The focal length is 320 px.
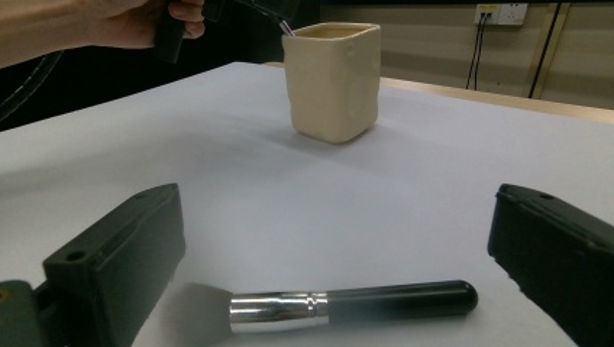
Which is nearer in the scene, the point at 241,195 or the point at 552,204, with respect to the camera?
the point at 552,204

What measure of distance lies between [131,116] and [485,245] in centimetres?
48.4

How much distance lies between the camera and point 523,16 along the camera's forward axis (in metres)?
1.17

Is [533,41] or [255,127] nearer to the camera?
[255,127]

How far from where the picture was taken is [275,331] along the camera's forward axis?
16.8 centimetres

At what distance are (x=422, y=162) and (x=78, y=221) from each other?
30.8cm

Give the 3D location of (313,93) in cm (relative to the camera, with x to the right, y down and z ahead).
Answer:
(0.7, -7.9, 31.4)

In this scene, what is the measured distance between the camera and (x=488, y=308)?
169 millimetres

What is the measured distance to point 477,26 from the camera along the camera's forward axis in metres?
1.27

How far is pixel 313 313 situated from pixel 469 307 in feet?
0.27

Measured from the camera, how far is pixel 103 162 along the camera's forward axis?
0.35 m

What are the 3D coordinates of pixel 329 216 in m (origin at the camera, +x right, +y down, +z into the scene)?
(0.018, 0.034, 0.244)

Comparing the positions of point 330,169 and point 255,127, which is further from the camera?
point 255,127

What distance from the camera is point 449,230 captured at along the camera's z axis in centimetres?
21.9

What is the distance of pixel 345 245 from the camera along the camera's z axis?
0.22m

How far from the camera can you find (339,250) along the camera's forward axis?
0.699 ft

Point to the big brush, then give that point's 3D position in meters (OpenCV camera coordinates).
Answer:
(348, 305), at (0.022, 0.070, 0.164)

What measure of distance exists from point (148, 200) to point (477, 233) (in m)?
0.21
